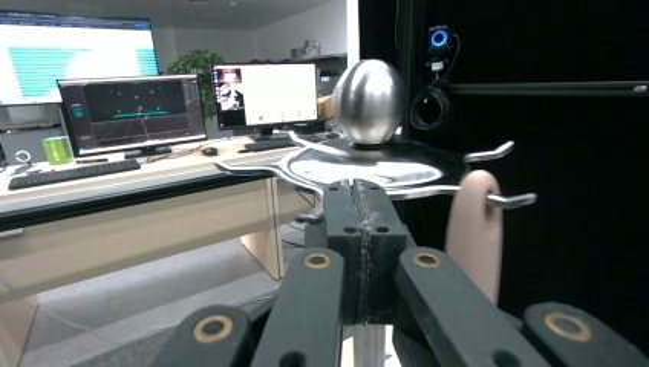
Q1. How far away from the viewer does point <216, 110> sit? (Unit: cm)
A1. around 178.8cm

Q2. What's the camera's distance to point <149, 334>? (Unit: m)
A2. around 1.516m

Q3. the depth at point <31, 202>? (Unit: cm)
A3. around 86.7cm

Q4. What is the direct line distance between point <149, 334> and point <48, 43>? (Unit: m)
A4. around 3.816m

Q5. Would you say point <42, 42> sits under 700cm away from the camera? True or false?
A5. true

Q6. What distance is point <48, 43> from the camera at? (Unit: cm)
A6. around 363.8cm

